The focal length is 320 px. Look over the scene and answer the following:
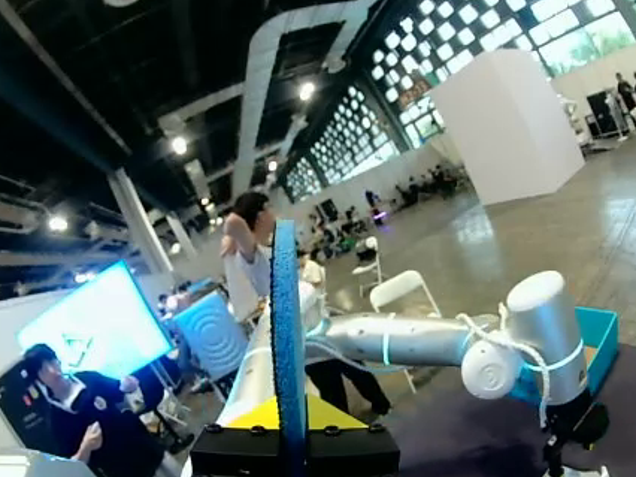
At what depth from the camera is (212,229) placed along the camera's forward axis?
24.070 ft

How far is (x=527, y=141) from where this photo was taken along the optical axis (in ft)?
14.947

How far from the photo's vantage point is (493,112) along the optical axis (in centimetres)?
487.8

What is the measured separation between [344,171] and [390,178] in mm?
1206

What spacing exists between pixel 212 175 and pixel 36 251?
15.821 feet

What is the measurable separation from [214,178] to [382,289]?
21.392 feet

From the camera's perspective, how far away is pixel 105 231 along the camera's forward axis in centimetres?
623.7

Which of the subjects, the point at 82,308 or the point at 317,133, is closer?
the point at 82,308

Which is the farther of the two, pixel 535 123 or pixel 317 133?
pixel 317 133

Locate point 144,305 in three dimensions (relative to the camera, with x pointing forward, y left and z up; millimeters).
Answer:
(1691, 1070, -390)

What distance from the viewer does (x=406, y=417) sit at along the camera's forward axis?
2.933 ft

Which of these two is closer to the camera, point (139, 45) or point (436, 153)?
point (139, 45)

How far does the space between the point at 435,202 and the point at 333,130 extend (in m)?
3.168

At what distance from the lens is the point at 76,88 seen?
138.20 inches

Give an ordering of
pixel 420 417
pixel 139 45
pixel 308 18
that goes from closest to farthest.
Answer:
pixel 420 417 → pixel 139 45 → pixel 308 18

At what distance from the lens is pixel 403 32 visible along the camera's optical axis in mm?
5947

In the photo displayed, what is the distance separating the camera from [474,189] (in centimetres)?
702.9

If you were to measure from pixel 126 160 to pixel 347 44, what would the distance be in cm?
549.0

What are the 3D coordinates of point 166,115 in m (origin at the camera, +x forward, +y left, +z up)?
(5.633, 3.049, 2.635)

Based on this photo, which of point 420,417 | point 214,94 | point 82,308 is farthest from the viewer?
point 214,94

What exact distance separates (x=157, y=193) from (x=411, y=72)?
22.267 ft

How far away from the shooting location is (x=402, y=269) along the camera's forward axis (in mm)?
5008

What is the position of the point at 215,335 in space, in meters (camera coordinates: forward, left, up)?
(3.071, 1.076, -1.008)
